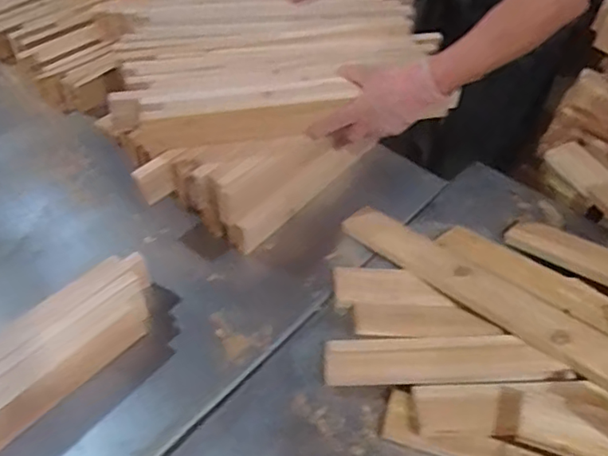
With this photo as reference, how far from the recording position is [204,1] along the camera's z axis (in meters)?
1.016

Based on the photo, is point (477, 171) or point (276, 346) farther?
point (477, 171)

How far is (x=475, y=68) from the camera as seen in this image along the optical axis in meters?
0.781

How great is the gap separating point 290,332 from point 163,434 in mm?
209

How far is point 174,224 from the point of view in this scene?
0.896 m

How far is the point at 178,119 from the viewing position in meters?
0.801

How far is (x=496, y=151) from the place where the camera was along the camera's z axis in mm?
1347

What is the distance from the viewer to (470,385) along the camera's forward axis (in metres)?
0.678

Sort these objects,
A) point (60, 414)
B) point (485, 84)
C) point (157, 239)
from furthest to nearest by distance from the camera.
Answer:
point (485, 84)
point (157, 239)
point (60, 414)

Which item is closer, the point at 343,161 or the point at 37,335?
the point at 37,335

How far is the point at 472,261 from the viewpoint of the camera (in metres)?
0.834

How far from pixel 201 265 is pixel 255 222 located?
10.5 centimetres

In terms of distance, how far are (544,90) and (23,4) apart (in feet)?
3.812

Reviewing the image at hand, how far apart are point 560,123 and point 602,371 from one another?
23.87 inches

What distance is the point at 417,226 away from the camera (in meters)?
0.913

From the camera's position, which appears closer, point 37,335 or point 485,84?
point 37,335

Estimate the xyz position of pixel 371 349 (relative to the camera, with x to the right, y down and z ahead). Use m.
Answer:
(0.088, 0.158, 0.722)

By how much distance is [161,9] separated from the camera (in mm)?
979

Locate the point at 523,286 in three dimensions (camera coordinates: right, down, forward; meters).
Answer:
(0.305, 0.081, 0.771)

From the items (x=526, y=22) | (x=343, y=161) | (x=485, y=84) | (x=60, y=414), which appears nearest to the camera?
(x=60, y=414)

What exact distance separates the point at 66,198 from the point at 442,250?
0.618 m

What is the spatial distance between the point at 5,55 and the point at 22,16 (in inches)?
5.11

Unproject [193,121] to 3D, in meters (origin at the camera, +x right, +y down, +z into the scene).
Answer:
(-0.161, -0.154, 0.808)
